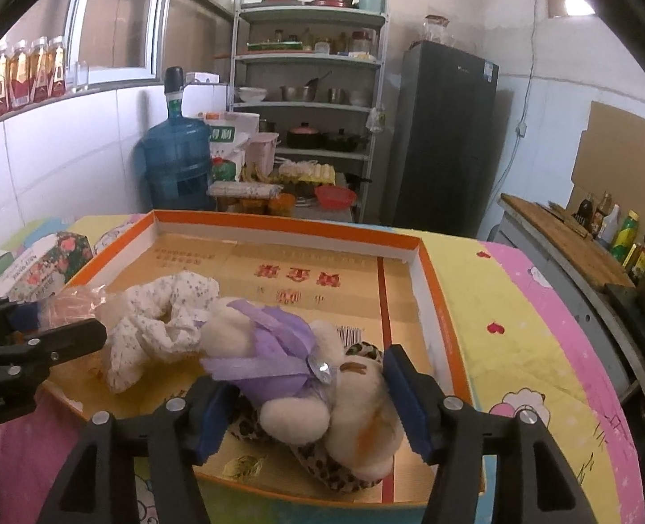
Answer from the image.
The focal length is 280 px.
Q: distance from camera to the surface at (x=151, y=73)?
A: That's 31.8 inches.
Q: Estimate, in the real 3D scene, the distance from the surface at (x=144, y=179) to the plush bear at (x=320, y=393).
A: It comes to 42.5 inches.
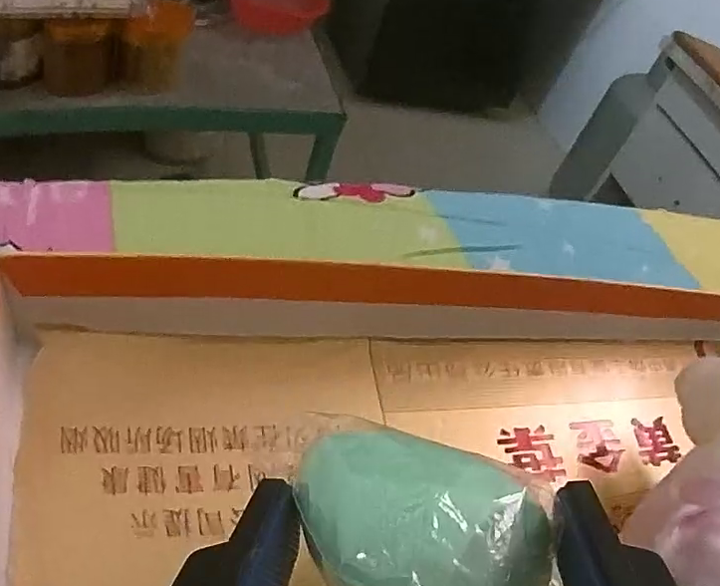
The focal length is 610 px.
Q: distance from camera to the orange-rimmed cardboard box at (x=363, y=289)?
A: That's 6.9 inches.
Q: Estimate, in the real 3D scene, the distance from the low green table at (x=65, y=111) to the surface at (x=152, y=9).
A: It comes to 6.5 inches.
